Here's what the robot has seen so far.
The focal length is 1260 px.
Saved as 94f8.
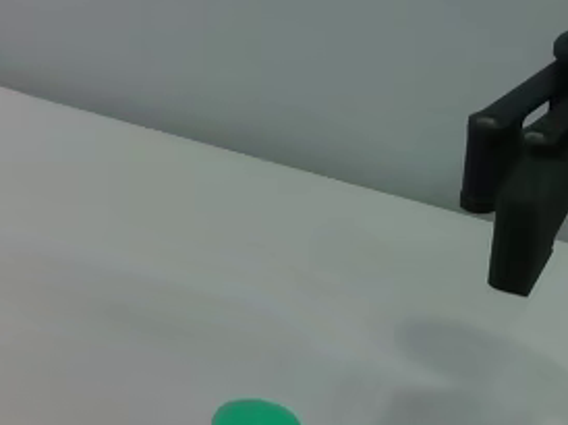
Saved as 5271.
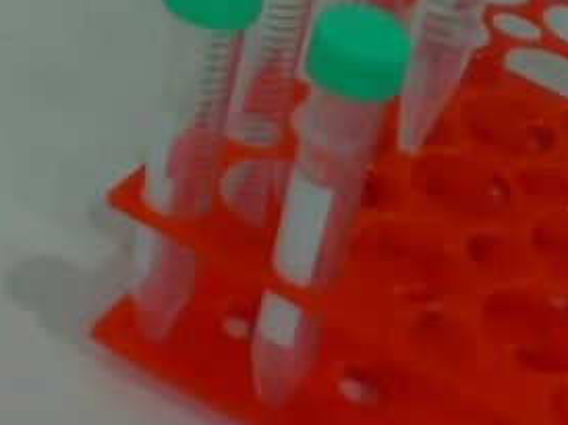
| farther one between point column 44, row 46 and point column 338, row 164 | point column 44, row 46 |
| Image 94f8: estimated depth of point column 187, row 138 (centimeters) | 83.0 |
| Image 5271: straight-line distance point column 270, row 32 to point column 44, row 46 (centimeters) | 14.7 |
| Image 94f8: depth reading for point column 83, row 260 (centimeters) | 62.0 |
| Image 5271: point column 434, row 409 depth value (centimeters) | 32.7 |
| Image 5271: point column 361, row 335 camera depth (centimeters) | 28.0 |
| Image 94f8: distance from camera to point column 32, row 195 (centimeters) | 67.4 |
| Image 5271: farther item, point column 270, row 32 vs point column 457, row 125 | point column 457, row 125 |
